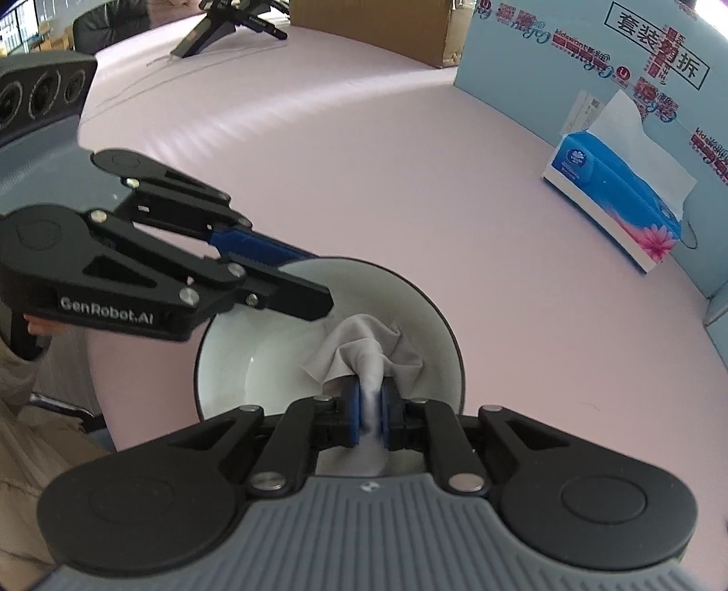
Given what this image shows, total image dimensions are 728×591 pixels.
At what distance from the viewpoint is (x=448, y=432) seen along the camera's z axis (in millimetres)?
79

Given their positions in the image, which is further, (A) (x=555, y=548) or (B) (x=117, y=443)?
(B) (x=117, y=443)

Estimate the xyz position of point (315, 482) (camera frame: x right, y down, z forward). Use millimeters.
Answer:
(-9, 34, 56)

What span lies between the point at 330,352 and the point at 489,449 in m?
0.087

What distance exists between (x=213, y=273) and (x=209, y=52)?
635 millimetres

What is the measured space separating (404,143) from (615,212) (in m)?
0.228

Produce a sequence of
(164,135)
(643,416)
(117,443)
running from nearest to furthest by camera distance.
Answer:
(117,443)
(643,416)
(164,135)

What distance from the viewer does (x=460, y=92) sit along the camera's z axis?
421 mm

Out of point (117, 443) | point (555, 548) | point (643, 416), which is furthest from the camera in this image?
point (643, 416)

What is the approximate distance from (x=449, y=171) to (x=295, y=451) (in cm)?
29.8

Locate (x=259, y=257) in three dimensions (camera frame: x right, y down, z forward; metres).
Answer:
(-0.052, -0.021, 0.158)

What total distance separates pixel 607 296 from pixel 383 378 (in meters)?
0.238

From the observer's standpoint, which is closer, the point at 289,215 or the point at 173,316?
the point at 173,316

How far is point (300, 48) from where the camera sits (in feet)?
1.569

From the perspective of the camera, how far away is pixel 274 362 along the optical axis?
0.151m

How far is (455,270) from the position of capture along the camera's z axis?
236 millimetres

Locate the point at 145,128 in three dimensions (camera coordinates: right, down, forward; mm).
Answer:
(-272, -212, 310)

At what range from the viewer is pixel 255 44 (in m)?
0.493

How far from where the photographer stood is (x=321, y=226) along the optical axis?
0.804 ft

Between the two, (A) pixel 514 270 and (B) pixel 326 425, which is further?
(A) pixel 514 270

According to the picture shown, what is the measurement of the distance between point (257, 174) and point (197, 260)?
0.607 feet

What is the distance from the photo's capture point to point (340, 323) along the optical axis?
0.153m

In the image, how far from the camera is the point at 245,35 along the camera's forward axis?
0.536m
